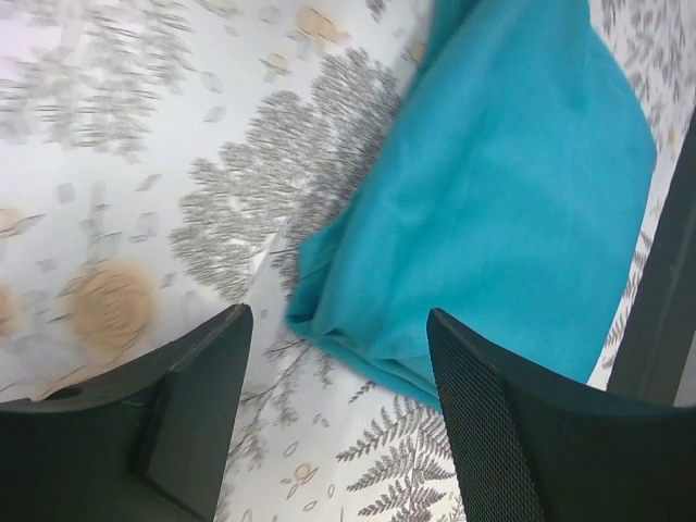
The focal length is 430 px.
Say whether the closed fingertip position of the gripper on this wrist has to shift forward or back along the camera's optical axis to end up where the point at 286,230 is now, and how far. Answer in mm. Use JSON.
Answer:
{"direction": "forward", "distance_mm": 35}

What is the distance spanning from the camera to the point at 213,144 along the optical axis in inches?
6.53

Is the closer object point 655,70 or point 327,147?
point 327,147

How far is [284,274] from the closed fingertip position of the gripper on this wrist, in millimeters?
45

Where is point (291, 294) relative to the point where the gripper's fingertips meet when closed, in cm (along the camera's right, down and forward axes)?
(-2.0, -0.5, 3.9)

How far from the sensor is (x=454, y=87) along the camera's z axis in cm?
18.6

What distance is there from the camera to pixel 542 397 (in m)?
0.073

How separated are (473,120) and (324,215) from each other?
80 mm

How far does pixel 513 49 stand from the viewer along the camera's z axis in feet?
0.670

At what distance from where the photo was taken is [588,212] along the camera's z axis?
0.246 metres

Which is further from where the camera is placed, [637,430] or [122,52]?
[122,52]

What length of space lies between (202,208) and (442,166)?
101mm

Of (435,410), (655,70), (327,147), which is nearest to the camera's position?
(327,147)

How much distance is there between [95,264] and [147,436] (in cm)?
9.8

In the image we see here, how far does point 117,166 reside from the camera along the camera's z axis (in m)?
0.150

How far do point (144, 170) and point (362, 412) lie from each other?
150 mm

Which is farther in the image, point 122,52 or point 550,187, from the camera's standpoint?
point 550,187

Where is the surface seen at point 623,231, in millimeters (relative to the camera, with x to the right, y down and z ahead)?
(178, -21, 264)

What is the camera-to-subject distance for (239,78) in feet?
0.552

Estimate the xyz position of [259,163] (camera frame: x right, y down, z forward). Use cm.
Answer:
(-3.3, -4.2, 17.6)

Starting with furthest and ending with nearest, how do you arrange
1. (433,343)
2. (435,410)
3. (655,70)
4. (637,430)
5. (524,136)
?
(655,70)
(435,410)
(524,136)
(433,343)
(637,430)

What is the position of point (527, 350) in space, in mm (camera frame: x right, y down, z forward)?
(96, 44, 216)

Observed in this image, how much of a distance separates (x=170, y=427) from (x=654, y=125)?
40.0cm

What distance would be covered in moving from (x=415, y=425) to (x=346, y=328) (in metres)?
0.107

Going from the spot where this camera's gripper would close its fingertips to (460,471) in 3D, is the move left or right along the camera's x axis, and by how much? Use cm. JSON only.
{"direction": "right", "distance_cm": 3.2}

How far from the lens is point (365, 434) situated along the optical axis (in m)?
0.217

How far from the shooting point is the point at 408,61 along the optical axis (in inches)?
8.18
